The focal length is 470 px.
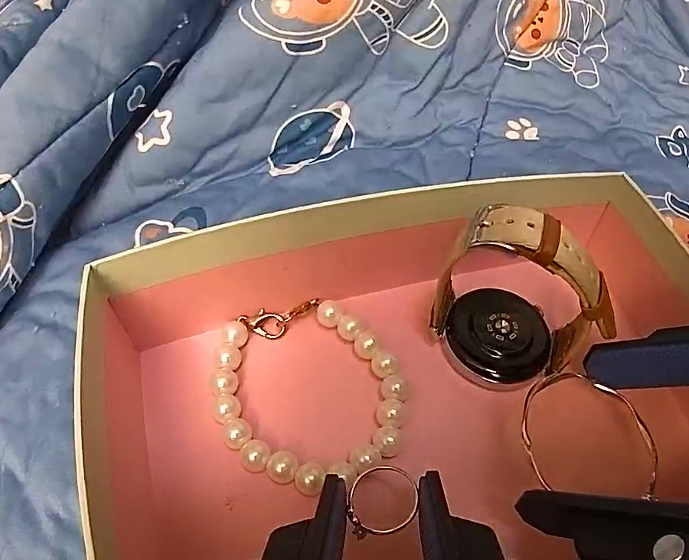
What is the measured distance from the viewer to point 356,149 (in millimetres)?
236

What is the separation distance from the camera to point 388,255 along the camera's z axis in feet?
0.55

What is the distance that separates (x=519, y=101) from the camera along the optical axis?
259 millimetres

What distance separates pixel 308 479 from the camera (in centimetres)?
13.0

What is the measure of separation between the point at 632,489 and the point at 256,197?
195 millimetres

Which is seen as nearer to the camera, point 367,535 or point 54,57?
point 367,535

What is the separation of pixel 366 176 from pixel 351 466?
0.14m

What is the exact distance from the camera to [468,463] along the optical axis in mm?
138

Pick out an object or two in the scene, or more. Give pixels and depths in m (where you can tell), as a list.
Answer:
- pink-lined box [95, 385]: 0.111 m
- astronaut-bear quilt [386, 41]: 0.225 m
- pearl bracelet [232, 416]
- beige strap [515, 225]: 0.125 m
- small ring [381, 501]
- thin rose-gold bangle [584, 431]

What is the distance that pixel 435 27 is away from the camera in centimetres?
22.4

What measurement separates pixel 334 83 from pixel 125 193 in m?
0.11

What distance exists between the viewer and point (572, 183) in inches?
6.37

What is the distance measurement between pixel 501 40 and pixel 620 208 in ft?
0.47

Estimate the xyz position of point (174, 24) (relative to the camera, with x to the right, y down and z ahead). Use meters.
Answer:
(-0.080, -0.122, 0.188)

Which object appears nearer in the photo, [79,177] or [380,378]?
[380,378]

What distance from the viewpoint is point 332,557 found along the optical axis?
0.08 metres

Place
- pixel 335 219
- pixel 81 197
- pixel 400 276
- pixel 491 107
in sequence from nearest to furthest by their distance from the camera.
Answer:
pixel 335 219 → pixel 400 276 → pixel 81 197 → pixel 491 107

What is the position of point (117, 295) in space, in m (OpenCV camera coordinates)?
(-0.073, 0.002, 0.140)
